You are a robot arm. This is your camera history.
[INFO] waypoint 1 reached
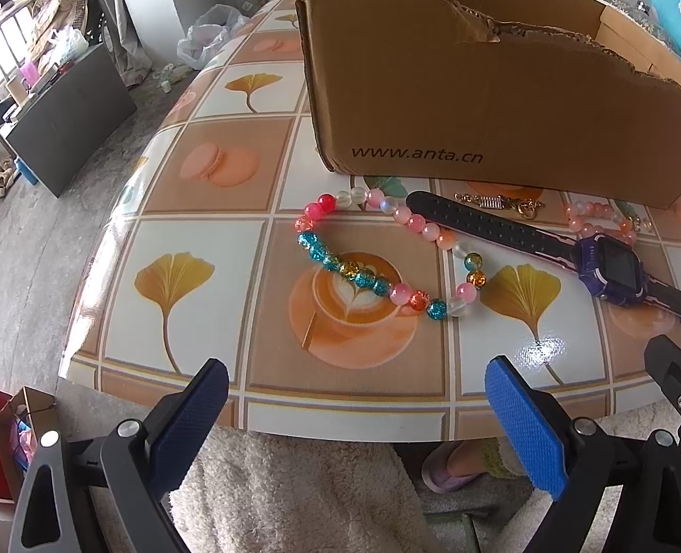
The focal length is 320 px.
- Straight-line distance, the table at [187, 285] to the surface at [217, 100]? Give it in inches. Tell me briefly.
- 7.1 inches or so.
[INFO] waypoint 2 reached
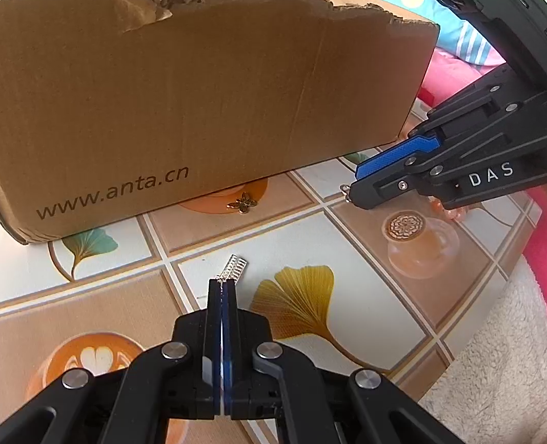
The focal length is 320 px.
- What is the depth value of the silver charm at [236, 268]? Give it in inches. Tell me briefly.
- I'd say 5.7 inches.
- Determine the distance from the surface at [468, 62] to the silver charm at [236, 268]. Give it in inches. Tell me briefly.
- Just about 29.5 inches.
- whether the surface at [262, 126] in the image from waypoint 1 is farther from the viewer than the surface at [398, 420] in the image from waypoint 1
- Yes
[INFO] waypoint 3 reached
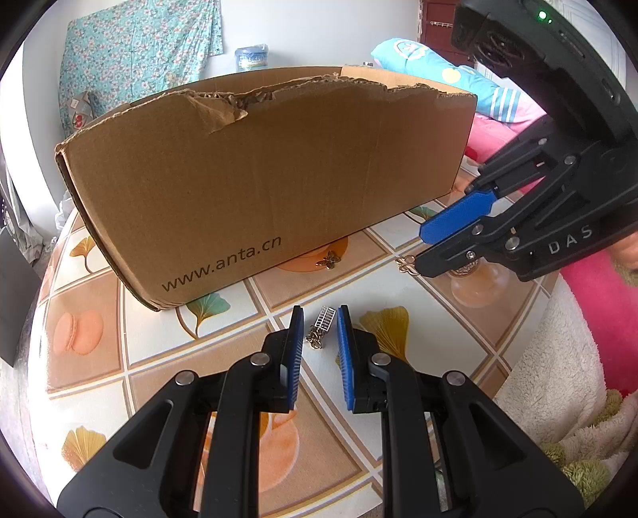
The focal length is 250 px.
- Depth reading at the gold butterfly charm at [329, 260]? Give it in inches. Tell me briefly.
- It's 6.5 inches away.
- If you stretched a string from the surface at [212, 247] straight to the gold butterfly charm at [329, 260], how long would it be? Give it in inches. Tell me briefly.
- Looks like 3.1 inches.
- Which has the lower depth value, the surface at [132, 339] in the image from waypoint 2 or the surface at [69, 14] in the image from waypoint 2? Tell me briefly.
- I'd say the surface at [69, 14] in the image from waypoint 2.
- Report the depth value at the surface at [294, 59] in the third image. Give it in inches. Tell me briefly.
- Roughly 63.6 inches.
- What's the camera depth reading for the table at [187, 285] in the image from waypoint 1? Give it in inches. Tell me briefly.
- It's about 6.5 inches away.
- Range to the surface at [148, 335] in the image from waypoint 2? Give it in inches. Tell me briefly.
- Approximately 4.4 inches.
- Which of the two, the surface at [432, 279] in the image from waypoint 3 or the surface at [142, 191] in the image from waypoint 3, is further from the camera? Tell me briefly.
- The surface at [432, 279] in the image from waypoint 3.
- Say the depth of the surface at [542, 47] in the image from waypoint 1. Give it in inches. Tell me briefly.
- Estimated at 3.7 inches.
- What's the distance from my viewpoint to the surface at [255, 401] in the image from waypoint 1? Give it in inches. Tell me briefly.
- It's about 5.4 inches away.
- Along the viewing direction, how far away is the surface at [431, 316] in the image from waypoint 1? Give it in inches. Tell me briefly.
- I'd estimate 5.8 inches.
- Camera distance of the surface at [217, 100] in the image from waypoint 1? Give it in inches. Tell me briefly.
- Depth: 9.6 inches.
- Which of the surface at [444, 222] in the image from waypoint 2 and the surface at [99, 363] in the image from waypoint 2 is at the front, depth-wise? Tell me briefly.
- The surface at [99, 363] in the image from waypoint 2 is nearer the lens.
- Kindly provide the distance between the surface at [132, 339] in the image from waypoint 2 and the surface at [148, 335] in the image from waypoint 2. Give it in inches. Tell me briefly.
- About 0.3 inches, straight-line.
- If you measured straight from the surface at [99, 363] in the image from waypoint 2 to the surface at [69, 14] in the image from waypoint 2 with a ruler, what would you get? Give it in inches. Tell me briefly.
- Just about 4.9 inches.
